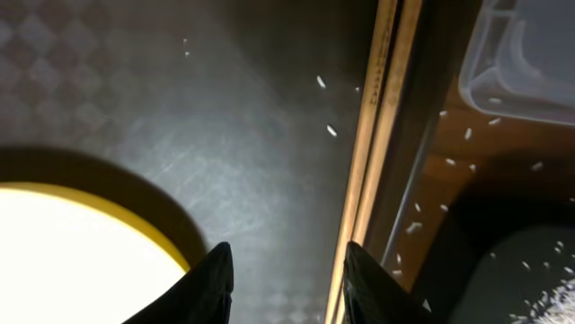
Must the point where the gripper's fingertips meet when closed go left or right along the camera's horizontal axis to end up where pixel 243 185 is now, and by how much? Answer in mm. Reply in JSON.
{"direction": "left", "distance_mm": 23}

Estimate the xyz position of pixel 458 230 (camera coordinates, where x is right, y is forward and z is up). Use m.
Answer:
(0.111, 0.186, -0.045)

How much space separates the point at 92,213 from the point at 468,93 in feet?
0.685

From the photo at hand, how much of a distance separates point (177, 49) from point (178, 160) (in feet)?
0.185

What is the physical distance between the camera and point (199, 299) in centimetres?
6.9

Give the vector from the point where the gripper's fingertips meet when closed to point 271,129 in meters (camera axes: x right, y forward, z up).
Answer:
(-0.007, 0.058, 0.051)

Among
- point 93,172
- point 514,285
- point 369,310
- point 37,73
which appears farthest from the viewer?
point 514,285

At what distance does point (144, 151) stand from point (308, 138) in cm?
8.7

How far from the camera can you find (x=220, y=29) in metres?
0.131

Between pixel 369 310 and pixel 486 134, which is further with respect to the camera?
pixel 486 134

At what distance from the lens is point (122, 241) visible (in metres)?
0.166

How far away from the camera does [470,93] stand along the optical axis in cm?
15.1

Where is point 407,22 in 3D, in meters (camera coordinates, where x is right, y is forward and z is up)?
(0.056, 0.132, 0.063)

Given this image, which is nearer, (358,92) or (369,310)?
(369,310)

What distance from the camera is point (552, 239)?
199mm

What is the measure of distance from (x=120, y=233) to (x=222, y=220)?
57mm

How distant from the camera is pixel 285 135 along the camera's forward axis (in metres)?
0.154

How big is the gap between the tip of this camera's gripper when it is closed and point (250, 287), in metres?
0.115

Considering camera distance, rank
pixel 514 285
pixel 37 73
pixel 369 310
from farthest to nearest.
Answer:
pixel 514 285 → pixel 37 73 → pixel 369 310

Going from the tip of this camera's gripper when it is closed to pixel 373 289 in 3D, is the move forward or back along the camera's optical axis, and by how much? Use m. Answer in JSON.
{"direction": "back", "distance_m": 0.023}

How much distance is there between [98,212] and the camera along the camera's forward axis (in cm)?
15.3

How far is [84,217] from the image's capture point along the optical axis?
0.517 ft

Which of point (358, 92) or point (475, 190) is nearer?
point (358, 92)

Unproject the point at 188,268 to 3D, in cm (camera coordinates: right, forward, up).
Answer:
(-5.7, 17.2, -6.4)

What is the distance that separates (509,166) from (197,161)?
0.184 metres

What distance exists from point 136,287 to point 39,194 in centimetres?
7.8

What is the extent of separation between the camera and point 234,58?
0.449ft
